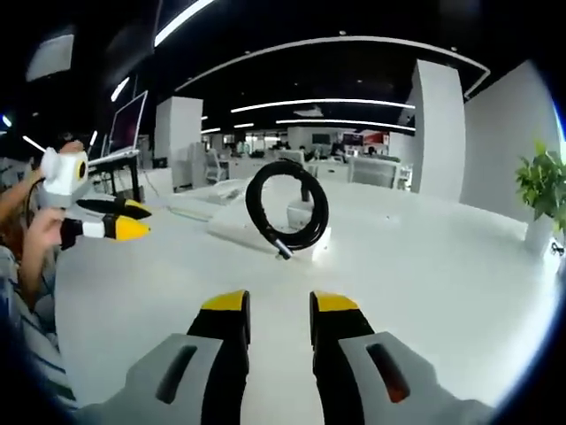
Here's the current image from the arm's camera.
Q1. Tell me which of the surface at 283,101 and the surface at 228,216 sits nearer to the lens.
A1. surface at 228,216

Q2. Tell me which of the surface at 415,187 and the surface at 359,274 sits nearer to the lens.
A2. surface at 359,274

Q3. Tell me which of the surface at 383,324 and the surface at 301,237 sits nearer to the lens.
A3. surface at 383,324

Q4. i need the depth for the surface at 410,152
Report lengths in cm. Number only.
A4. 433.0

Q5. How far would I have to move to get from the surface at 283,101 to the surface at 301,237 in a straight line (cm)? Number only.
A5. 514.2

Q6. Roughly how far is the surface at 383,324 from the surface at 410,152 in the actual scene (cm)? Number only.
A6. 586.6

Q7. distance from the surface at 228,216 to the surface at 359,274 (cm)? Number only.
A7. 25.4

